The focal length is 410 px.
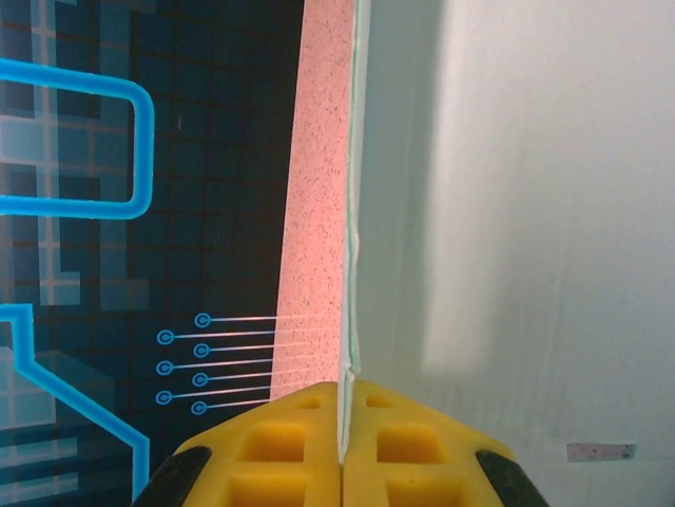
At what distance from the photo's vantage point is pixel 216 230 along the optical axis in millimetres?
446

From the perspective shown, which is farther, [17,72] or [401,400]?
[17,72]

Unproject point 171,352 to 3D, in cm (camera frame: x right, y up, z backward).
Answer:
(-18.6, -11.1, -45.7)

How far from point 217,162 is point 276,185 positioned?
6.8cm

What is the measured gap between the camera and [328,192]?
1.182ft

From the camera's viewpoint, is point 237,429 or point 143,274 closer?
point 237,429

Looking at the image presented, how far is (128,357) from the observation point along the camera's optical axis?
0.44 m

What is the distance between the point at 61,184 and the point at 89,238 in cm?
5.5

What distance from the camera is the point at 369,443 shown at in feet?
0.21

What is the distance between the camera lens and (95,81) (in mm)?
374

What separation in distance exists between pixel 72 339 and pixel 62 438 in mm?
113

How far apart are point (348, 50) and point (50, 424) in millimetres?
470

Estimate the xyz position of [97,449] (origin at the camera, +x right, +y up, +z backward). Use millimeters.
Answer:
(-265, -217, -449)

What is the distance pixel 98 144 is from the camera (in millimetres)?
386

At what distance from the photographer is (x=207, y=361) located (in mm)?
475

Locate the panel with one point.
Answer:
(527, 211)

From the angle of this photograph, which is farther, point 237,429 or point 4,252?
point 4,252

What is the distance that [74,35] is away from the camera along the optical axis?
1.180 feet
